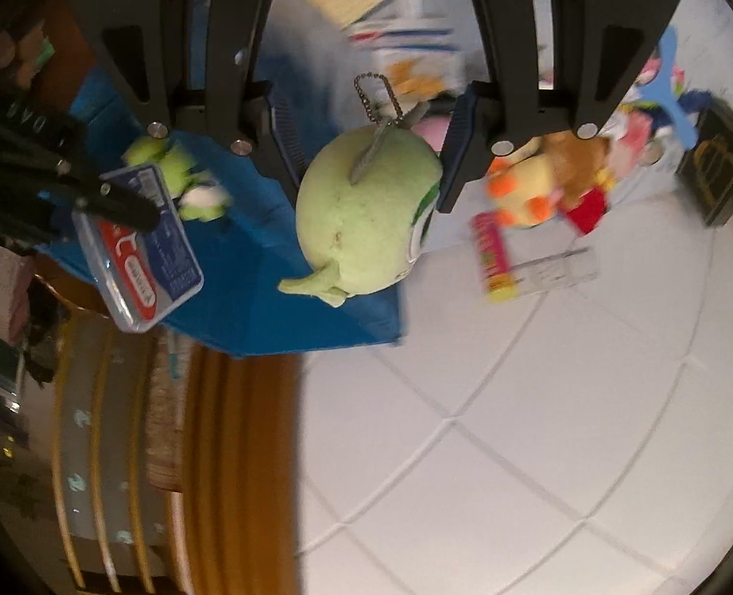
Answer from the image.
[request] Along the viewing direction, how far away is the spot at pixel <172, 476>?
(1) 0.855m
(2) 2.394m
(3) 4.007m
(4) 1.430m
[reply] 1
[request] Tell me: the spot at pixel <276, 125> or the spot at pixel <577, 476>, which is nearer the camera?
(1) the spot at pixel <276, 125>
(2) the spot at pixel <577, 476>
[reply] 1
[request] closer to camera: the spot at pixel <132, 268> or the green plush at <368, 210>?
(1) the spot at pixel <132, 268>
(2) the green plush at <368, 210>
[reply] 2
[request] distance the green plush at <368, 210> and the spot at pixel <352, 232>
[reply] 0.008m
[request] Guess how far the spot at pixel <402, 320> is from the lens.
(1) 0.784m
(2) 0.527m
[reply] 2
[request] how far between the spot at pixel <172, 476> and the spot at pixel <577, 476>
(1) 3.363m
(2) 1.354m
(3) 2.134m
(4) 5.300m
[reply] 2
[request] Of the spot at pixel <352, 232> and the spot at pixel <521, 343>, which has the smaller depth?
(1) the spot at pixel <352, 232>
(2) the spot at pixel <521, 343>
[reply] 1
